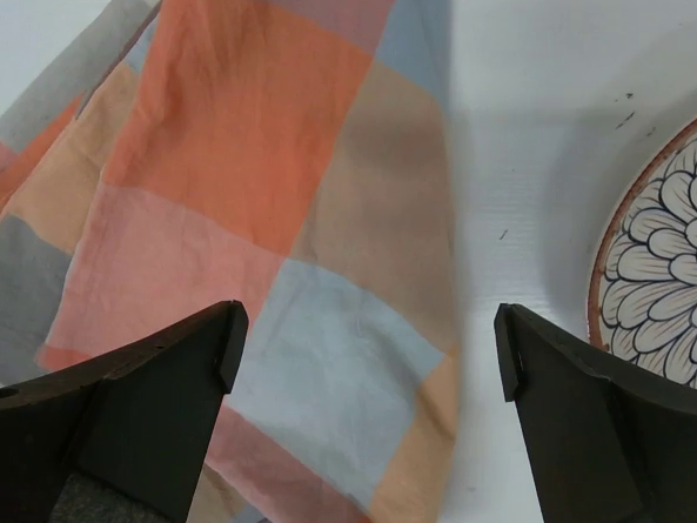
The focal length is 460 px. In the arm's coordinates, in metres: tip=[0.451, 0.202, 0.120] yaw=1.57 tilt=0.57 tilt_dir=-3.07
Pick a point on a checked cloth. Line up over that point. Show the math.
Checked cloth: at (260, 151)
Going straight down, the gripper lands at: (384, 237)
Gap right in the picture ~ -0.060 m
Gap up in the picture ~ 0.044 m
Picture right, in the arm's axes = (cos(yaw), sin(yaw)) = (cos(1.57), sin(1.57)) = (0.001, 1.000)
Picture up, in the arm's axes = (-sin(yaw), cos(yaw)) = (-1.000, 0.001)
Move = gap right * picture right + gap up * picture up = -0.060 * (0.001, 1.000) + 0.044 * (-1.000, 0.001) = (-0.044, -0.060) m
New position = tip + move = (0.451, 0.202) + (-0.044, -0.060) = (0.407, 0.142) m
Length of the move = sqrt((-0.044)**2 + (-0.060)**2) = 0.074 m
Lined up before moving (within 0.02 m)? 0.074 >= 0.02, so no
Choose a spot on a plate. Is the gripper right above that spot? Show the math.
Plate: at (688, 281)
Going straight down, the gripper lands at: (384, 237)
Gap right in the picture ~ 0.163 m
Gap up in the picture ~ -0.024 m
Picture right, in the arm's axes = (cos(yaw), sin(yaw)) = (cos(1.57), sin(1.57)) = (0.001, 1.000)
Picture up, in the arm's axes = (-sin(yaw), cos(yaw)) = (-1.000, 0.001)
Move = gap right * picture right + gap up * picture up = 0.163 * (0.001, 1.000) + (-0.024) * (-1.000, 0.001) = (0.024, 0.163) m
New position = tip + move = (0.451, 0.202) + (0.024, 0.163) = (0.475, 0.365) m
Length of the move = sqrt(0.024**2 + 0.163**2) = 0.165 m
Lined up (within 0.02 m)? 0.165 >= 0.02, so no
